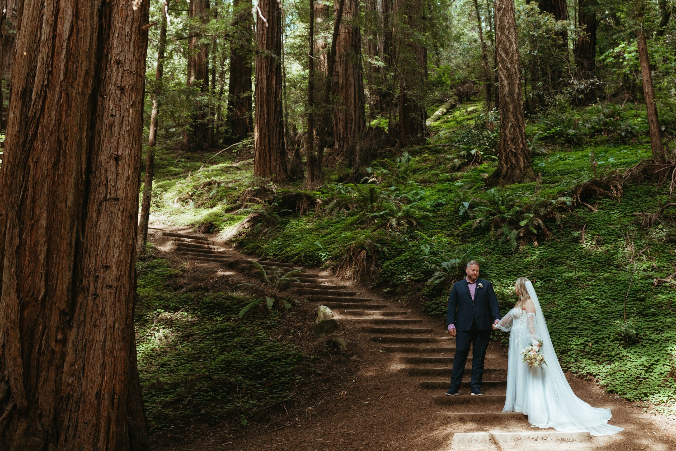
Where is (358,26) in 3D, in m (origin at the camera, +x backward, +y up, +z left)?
(-16.86, 7.47, -0.76)

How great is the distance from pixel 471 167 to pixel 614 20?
937 centimetres

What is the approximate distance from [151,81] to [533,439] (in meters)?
8.99

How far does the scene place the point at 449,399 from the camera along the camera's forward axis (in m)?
5.91

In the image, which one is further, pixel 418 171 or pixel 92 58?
pixel 418 171

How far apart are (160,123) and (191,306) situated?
440 cm

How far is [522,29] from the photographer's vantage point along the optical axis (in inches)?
643

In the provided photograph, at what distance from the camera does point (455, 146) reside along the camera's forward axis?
17.1 metres

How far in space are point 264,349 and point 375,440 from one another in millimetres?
2766

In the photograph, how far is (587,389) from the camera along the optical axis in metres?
6.48

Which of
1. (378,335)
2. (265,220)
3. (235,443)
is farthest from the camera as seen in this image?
(265,220)

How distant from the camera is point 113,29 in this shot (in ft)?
13.9

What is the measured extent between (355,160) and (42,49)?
1362 centimetres

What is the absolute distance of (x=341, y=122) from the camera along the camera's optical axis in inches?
749

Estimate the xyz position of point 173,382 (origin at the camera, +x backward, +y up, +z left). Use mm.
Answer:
(-6422, -2245, 2356)

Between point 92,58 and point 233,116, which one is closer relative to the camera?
point 92,58

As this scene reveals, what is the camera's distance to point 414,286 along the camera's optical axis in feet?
32.7

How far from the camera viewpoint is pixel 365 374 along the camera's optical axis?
275 inches

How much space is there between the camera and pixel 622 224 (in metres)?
9.36

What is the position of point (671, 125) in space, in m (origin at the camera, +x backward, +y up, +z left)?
(-12.85, 2.87, -9.54)

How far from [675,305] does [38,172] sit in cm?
882

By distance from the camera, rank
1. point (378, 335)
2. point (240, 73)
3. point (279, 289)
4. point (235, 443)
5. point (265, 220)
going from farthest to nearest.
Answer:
point (240, 73) > point (265, 220) > point (279, 289) > point (378, 335) > point (235, 443)

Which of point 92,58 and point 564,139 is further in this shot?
point 564,139
